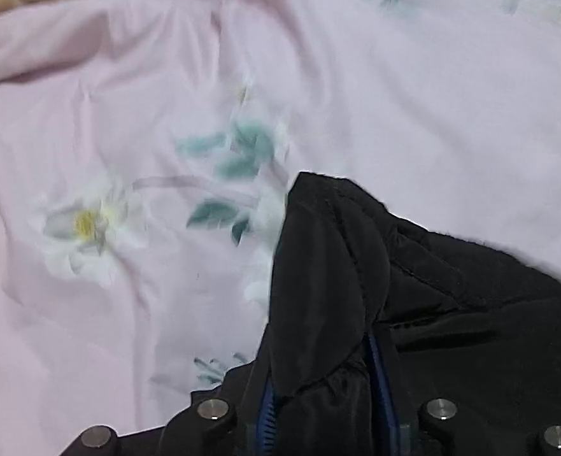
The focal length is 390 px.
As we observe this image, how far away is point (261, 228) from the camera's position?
260 mm

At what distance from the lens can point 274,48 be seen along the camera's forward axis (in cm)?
36.3

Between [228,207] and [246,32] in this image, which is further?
[246,32]

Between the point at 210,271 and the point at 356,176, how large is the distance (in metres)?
0.13

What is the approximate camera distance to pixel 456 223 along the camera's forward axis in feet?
0.91

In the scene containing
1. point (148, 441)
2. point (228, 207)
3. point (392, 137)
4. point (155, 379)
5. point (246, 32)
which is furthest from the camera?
point (246, 32)

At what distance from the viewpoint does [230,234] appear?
0.25m

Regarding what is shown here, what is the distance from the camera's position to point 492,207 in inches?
11.26

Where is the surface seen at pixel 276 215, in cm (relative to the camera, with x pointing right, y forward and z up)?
(-0.3, 26.5, 0.8)

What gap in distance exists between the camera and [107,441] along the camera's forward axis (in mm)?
68

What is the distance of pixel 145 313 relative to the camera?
224mm

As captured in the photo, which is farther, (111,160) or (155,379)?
(111,160)

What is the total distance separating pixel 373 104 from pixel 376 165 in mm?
66

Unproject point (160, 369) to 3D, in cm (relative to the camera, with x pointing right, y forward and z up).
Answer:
(-7.1, 21.0, -8.0)

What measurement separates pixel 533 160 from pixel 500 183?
57 millimetres

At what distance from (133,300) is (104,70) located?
250 mm

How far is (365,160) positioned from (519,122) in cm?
18.3

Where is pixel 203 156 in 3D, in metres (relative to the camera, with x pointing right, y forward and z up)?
(-0.055, 0.275, 0.050)

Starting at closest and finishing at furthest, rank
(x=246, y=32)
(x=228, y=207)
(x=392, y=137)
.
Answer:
(x=228, y=207)
(x=392, y=137)
(x=246, y=32)

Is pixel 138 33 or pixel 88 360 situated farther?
pixel 138 33

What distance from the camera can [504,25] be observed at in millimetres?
461

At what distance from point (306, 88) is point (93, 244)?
0.22 metres

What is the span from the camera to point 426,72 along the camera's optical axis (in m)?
0.36
